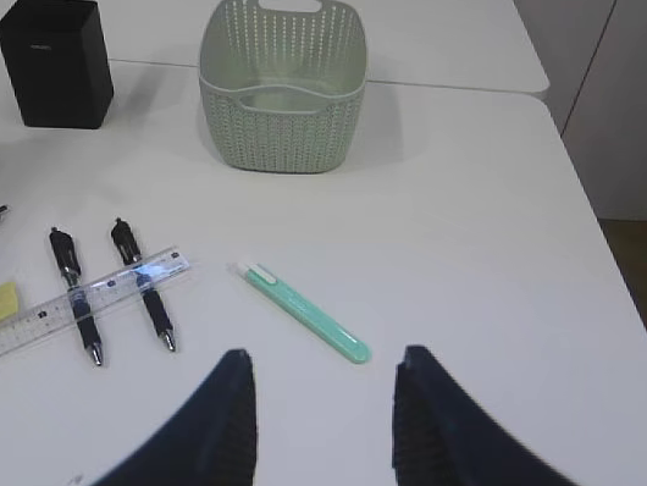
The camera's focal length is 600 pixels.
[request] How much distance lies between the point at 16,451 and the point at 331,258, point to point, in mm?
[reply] 259 millimeters.
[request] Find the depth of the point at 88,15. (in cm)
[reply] 56.9 centimeters.
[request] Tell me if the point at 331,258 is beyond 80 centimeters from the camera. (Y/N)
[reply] N.
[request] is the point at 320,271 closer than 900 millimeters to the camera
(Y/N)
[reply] Y.
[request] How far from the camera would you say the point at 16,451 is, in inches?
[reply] 14.4 inches.
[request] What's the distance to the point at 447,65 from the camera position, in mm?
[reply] 753 millimeters.
